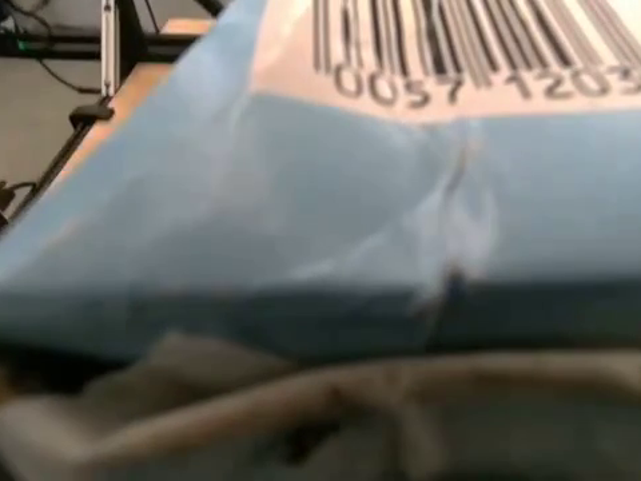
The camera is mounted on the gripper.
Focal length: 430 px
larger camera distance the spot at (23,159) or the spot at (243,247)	the spot at (23,159)
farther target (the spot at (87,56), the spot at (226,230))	the spot at (87,56)
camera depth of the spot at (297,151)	0.068 m
